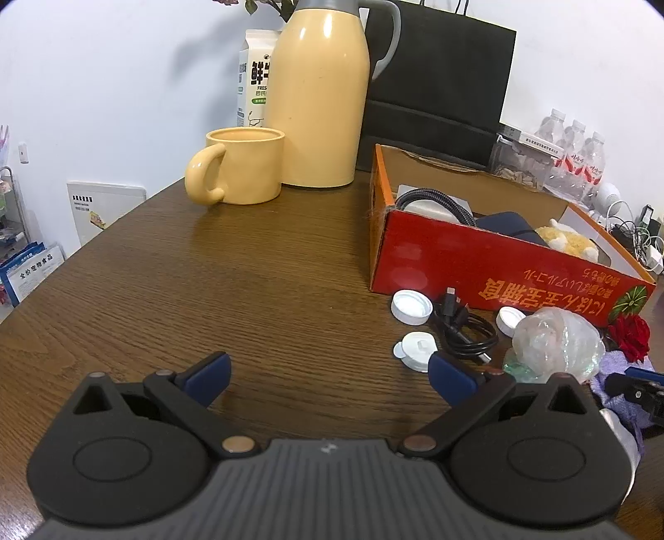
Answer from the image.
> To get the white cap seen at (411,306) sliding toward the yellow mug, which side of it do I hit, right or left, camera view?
right
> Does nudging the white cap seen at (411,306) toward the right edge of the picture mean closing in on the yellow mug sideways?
no
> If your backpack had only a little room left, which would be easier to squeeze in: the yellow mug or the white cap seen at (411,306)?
the white cap
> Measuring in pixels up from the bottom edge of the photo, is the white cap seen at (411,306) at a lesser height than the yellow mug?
yes
